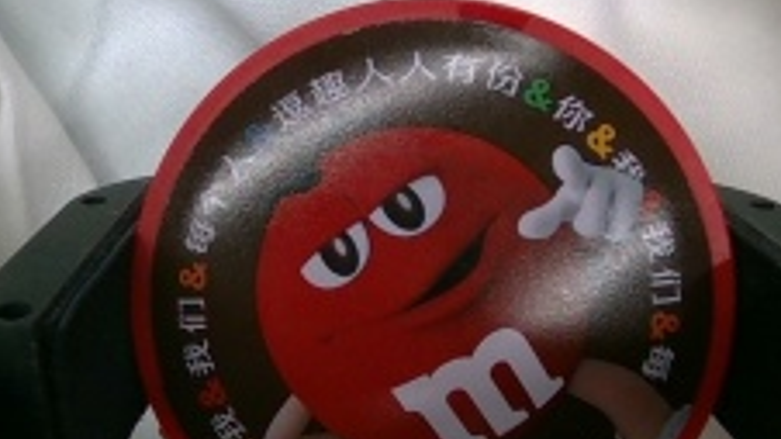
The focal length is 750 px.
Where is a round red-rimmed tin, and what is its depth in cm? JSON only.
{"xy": [433, 299], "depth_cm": 6.7}
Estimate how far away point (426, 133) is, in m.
0.07
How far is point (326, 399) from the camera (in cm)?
6.9
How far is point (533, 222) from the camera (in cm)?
6.7
